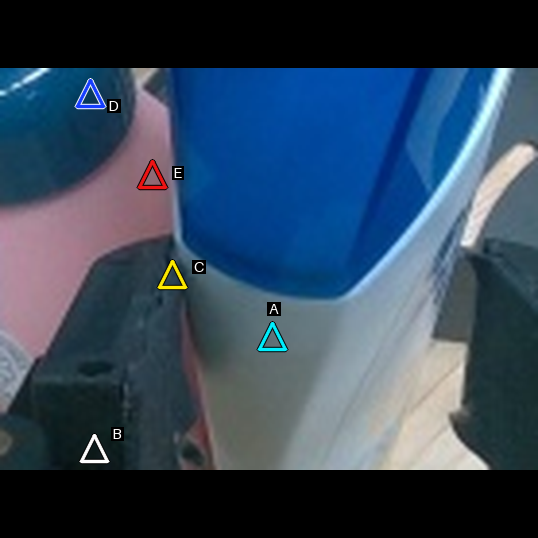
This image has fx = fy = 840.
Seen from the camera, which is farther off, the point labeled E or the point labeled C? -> The point labeled E is deeper.
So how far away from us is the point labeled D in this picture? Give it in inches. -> The camera is 4.5 inches from the point labeled D.
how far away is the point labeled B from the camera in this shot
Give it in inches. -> Depth: 2.9 inches.
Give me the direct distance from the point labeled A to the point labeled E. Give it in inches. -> It comes to 1.8 inches.
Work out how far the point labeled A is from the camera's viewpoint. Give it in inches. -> About 3.9 inches.
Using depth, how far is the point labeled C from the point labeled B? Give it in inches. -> Looks like 1.1 inches.
